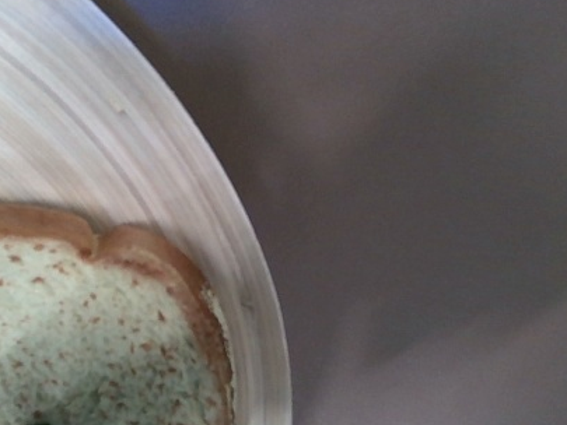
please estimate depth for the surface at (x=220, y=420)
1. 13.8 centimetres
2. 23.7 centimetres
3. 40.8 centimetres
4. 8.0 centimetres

1

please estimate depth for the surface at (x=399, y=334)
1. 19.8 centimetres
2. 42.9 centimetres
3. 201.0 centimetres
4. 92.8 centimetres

1

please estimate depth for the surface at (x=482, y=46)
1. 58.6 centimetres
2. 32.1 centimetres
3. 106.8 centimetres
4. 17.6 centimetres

4

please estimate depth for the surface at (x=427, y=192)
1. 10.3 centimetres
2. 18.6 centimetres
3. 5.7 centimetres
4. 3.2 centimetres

2

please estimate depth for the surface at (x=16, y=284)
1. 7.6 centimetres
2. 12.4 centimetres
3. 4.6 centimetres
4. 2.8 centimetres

2

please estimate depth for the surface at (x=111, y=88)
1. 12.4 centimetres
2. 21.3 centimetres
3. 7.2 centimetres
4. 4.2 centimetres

1

